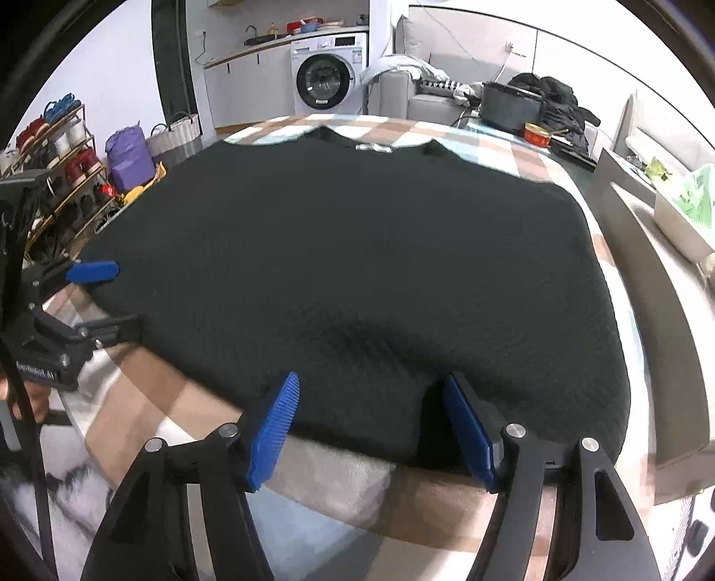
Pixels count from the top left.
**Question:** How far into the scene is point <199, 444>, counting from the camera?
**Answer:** Approximately 6.4 cm.

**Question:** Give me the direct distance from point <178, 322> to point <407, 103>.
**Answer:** Approximately 212.9 cm.

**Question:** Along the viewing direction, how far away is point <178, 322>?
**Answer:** Approximately 14.4 cm.

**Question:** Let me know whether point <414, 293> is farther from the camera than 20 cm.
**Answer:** No.

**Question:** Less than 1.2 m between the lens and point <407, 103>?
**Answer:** No.

